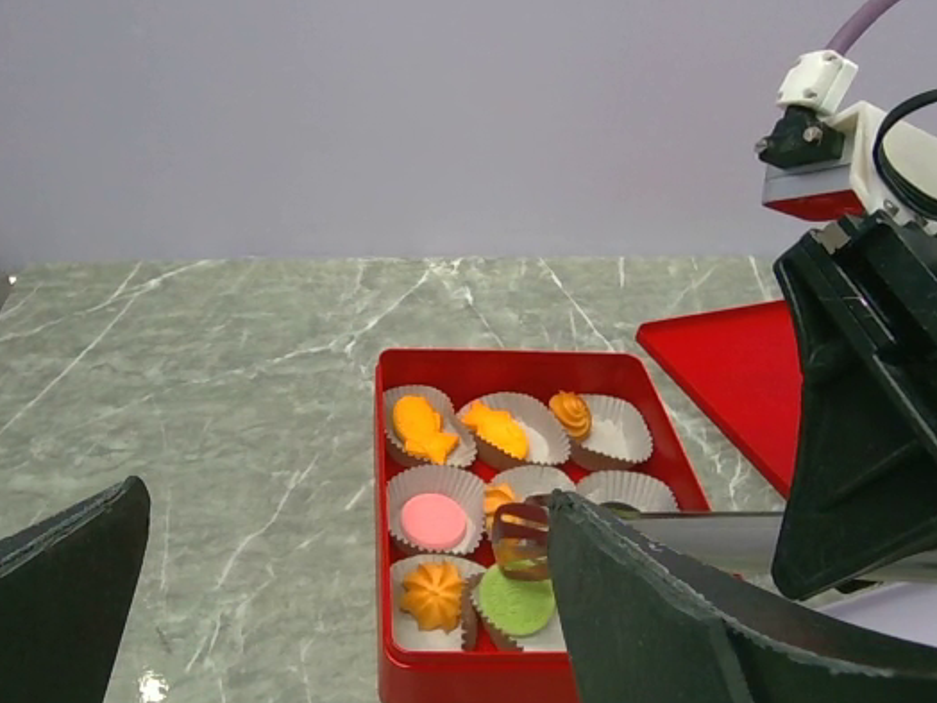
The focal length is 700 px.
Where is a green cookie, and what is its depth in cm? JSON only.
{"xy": [521, 607], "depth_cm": 41.2}
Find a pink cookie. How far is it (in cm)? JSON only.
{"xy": [433, 517], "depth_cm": 47.3}
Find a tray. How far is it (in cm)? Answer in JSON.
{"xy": [730, 360], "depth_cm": 62.4}
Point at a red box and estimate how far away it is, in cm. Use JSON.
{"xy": [489, 682], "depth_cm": 35.8}
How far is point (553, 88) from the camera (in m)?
0.641
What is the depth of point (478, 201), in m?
0.706
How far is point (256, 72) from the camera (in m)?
0.614
